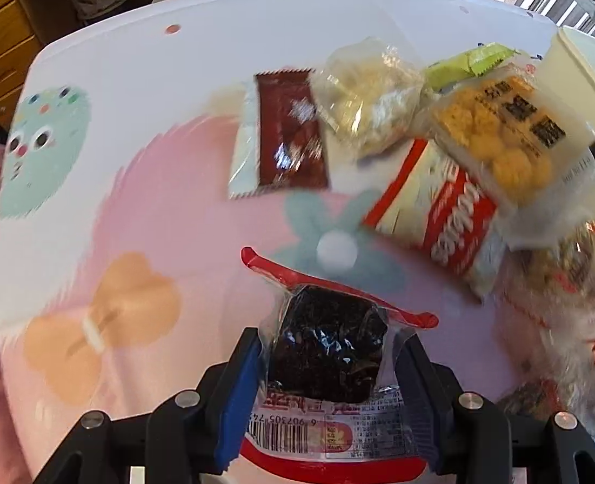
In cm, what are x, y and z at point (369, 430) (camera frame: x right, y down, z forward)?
(3.5, 9.4, 14.4)

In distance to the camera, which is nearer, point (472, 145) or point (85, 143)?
point (472, 145)

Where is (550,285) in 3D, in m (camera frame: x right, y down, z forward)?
(0.147, 0.024, 0.151)

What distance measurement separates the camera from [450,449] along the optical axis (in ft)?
0.193

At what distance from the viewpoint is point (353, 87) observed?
16.4 centimetres

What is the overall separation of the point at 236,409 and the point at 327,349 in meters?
0.038

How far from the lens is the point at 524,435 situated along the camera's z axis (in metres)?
0.057

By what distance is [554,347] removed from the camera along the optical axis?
0.137 metres

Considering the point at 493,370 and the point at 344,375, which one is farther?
the point at 493,370

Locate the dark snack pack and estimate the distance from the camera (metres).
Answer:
(327, 352), 0.104 metres

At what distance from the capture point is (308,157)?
179mm

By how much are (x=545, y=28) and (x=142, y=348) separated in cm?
55.9

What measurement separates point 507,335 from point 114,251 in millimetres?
230

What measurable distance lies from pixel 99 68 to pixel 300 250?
0.724 feet

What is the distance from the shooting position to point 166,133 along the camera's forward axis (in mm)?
188

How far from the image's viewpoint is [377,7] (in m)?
0.247

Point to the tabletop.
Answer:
[121,190]

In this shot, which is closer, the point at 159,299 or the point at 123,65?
the point at 159,299

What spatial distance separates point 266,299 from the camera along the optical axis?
16.2cm
